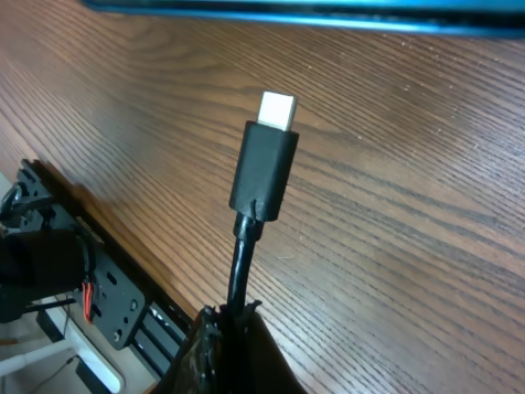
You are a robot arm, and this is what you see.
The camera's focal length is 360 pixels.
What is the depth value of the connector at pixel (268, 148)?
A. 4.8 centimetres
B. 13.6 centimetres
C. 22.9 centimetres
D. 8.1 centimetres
D
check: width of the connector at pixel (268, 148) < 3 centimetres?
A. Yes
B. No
A
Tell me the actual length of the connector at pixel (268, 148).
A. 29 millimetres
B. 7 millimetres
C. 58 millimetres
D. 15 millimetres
A
